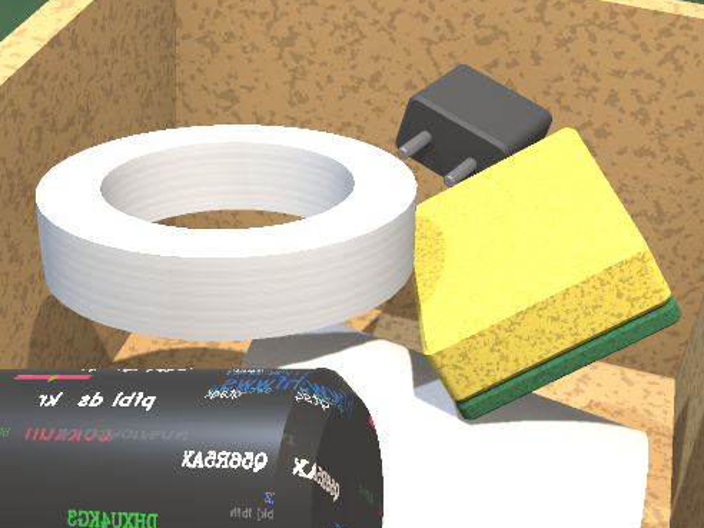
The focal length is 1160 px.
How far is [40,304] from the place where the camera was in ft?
1.321

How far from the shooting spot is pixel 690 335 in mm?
499

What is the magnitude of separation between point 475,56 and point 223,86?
10.8 cm

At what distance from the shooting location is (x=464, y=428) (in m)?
0.314

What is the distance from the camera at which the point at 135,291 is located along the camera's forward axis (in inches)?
11.94

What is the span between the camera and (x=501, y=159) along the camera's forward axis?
1.288 ft

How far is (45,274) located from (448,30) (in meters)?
0.192

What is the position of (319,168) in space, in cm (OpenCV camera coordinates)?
(-1.0, -3.1, 37.4)

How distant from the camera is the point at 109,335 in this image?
480 mm

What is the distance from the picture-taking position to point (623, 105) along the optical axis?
44.7 centimetres

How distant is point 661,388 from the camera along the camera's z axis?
0.510 m

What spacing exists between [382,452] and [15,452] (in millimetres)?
97

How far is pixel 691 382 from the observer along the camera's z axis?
0.469 m

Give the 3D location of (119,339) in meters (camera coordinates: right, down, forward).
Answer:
(-0.099, 0.032, 0.494)

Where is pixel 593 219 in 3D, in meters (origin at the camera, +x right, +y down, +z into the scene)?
(0.066, -0.012, 0.316)
